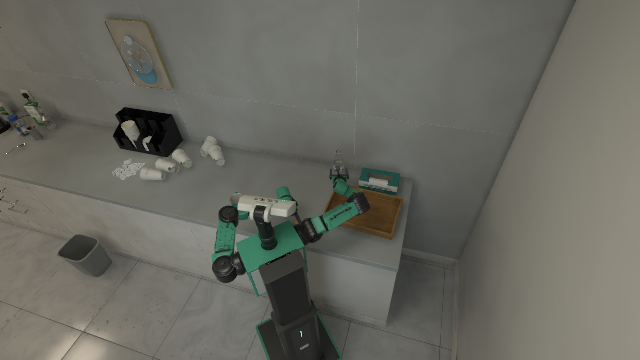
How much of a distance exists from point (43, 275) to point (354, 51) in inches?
118.53

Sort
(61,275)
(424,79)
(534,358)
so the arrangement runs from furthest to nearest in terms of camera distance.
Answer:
(61,275), (424,79), (534,358)

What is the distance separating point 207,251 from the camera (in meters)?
2.329

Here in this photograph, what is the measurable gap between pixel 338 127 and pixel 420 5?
0.794 metres

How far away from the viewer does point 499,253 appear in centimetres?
163.0

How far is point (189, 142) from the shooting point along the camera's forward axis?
2514mm

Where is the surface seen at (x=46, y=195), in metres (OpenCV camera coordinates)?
(-2.025, 0.115, 2.499)

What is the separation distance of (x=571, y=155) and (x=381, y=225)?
97.7cm

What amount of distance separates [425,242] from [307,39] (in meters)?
1.676

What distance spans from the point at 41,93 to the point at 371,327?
10.200ft

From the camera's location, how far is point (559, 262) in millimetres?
1031

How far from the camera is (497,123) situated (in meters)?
1.705

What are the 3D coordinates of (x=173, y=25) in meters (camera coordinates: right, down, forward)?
(-0.816, -0.861, 1.881)

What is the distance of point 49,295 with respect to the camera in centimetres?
262.4

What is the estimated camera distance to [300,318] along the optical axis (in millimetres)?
1513

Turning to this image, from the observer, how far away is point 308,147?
221.7cm

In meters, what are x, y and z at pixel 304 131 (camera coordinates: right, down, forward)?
(-0.098, -0.306, 2.131)

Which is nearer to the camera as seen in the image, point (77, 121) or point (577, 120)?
point (577, 120)

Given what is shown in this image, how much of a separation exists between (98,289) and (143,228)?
2.461 feet

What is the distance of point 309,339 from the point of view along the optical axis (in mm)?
1685

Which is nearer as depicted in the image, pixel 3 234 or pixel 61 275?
pixel 61 275

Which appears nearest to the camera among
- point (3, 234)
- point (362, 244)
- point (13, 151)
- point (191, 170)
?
point (362, 244)
